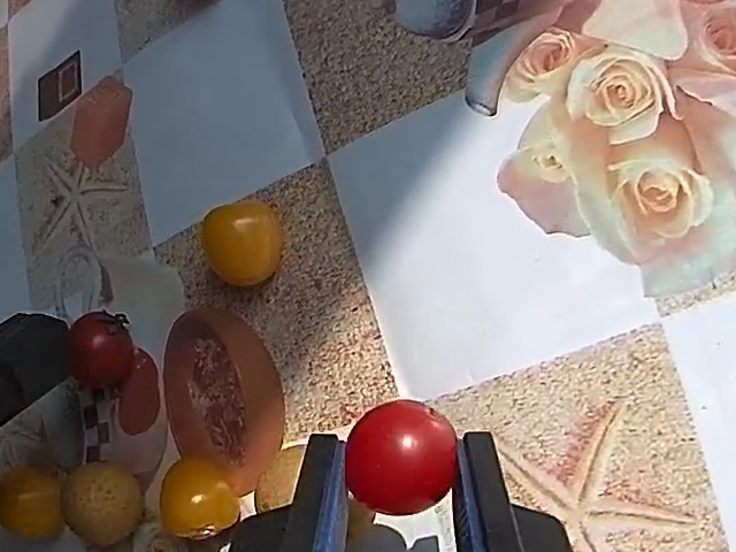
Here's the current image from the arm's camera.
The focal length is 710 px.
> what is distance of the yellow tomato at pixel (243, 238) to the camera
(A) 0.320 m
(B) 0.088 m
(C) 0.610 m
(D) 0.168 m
(D)
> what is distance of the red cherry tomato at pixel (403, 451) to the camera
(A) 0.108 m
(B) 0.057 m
(A)
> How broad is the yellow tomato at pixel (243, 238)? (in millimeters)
20 mm
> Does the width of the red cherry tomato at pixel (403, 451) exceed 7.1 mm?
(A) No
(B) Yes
(B)
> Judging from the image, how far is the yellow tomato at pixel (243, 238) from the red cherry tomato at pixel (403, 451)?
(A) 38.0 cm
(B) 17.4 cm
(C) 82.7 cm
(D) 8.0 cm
(D)
